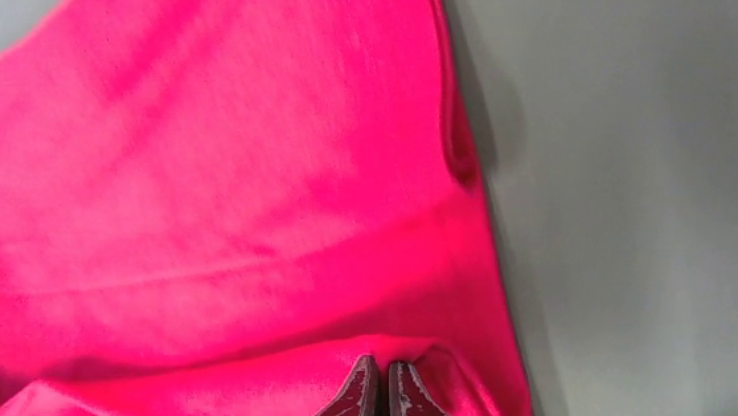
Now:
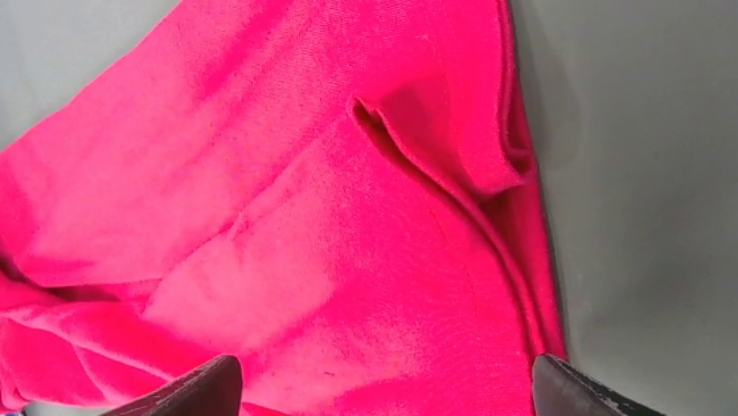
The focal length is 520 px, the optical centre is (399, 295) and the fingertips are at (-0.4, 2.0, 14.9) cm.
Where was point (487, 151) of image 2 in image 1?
[431, 163]
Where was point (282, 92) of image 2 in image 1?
[203, 95]
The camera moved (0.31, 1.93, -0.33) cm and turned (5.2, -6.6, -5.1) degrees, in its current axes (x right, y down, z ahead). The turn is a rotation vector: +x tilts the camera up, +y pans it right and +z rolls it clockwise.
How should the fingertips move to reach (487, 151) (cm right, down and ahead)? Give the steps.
Match in image 1: (431, 163)
Lens distortion: small
Corrected for the turn = (431, 163) rotated by (-5.2, 6.6, 5.1) degrees = (500, 217)
Parallax in y = 217 − 151 = 66 px
Pixels from centre = 217 − 295 = -78 px
Depth = (focal length × move down − pixels from centre × move ahead) / parallax = (520 × 1.93 − (-78) × (-0.33)) / 66 = (1003.6 − 25.74) / 66 = 977.86 / 66 = 14.8 cm
Right of the camera = (x − centre x) × depth / focal length = (487 − 399) × 14.8 / 520 = 2.5 cm
Down from the camera = (y − centre y) × depth / focal length = (151 − 295) × 14.8 / 520 = -4.1 cm
From the fingertips = (right, down, depth) − fingertips = (2.5, -4.1, 14.8) − (-0.4, 2.0, 14.9) = (2.9, -6.1, -0.1) cm
Between the fingers? no
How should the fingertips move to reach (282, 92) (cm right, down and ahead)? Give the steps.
Match in image 1: (203, 95)
Lens distortion: small
Corrected for the turn = (203, 95) rotated by (-5.2, 6.6, 5.1) degrees = (289, 140)
Parallax in y = 140 − 92 = 48 px
Pixels from centre = 140 − 295 = -155 px
Depth = (focal length × move down − pixels from centre × move ahead) / parallax = (520 × 1.93 − (-155) × (-0.33)) / 48 = (1003.6 − 51.15) / 48 = 952.45 / 48 = 19.8 cm
Right of the camera = (x − centre x) × depth / focal length = (282 − 399) × 19.8 / 520 = -4.5 cm
Down from the camera = (y − centre y) × depth / focal length = (92 − 295) × 19.8 / 520 = -7.7 cm
From the fingertips = (right, down, depth) − fingertips = (-4.5, -7.7, 19.8) − (-0.4, 2.0, 14.9) = (-4.1, -9.7, 4.9) cm
Between the fingers? no
